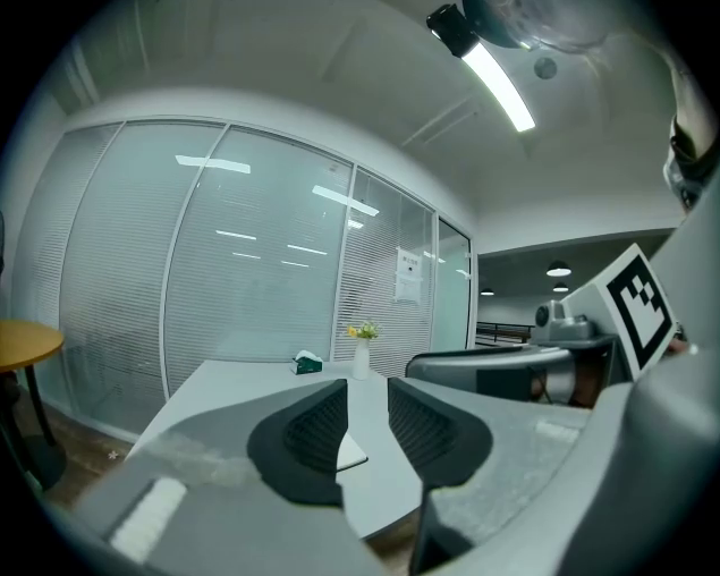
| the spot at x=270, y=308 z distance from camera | 96 centimeters |
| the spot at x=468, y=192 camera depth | 235 centimeters |
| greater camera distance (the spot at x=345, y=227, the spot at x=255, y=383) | the spot at x=345, y=227 |
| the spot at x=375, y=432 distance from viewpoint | 42 centimeters |
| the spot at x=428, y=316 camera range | 163 centimeters |
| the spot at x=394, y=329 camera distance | 140 centimeters |
